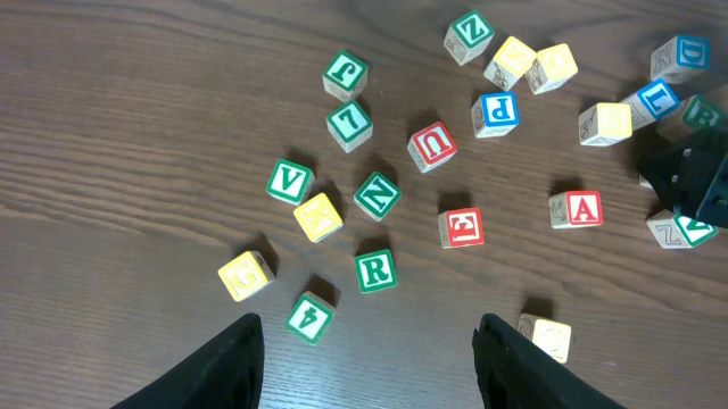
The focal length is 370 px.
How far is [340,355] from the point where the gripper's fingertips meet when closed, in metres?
0.241

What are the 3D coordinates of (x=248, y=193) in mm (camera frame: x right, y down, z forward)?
(-106, -10, 333)

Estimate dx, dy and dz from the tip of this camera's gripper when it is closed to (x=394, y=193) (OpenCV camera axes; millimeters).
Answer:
(24, -43, 210)

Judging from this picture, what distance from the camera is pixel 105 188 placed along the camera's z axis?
330 mm

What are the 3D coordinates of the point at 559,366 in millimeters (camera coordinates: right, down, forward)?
(35, 30, 67)

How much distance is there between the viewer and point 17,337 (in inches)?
12.22

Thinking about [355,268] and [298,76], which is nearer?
[355,268]

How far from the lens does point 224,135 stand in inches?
13.38

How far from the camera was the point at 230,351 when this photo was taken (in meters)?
0.074

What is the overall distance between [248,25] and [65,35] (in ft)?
0.571

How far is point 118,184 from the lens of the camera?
33.1cm

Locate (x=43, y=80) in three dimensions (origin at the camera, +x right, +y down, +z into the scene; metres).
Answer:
(-0.303, -0.117, 0.343)

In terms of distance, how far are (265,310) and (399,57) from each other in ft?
0.870

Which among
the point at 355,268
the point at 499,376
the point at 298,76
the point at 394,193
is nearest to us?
the point at 499,376

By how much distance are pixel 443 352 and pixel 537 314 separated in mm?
91

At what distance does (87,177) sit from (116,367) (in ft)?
0.554

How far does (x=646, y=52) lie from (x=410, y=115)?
0.812 ft

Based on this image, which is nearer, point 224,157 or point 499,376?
point 499,376

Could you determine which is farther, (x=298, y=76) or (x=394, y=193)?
(x=298, y=76)

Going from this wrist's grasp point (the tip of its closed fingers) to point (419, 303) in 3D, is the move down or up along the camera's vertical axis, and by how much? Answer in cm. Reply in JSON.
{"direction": "down", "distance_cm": 5.3}

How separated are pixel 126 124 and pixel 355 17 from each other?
0.238 meters

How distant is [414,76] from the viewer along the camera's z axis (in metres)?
0.353

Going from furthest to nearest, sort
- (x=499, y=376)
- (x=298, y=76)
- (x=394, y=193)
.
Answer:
(x=298, y=76) → (x=394, y=193) → (x=499, y=376)

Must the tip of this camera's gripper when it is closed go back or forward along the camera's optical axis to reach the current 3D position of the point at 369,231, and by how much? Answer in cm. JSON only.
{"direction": "forward", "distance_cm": 23.6}

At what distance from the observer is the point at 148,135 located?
0.338m

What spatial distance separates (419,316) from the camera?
0.322 metres

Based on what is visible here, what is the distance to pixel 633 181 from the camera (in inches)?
13.57
